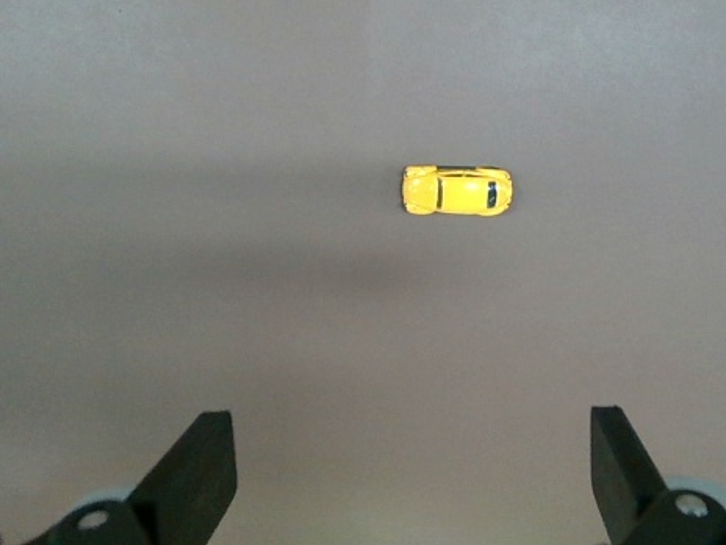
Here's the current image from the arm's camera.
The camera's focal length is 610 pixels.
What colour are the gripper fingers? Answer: Black
With 70 cm more along my pointing direction, would I still be short of the car seen at 457,191? Answer: No
To aim straight at the car seen at 457,191, how far up or down in the gripper's own frame should the gripper travel? Answer: 1.7 cm up
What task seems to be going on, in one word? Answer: Grasping
To get my fingers lined up with the car seen at 457,191, which way and how far do I move sideways? Answer: 1.8 cm right
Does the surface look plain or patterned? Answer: Plain, no clear pattern
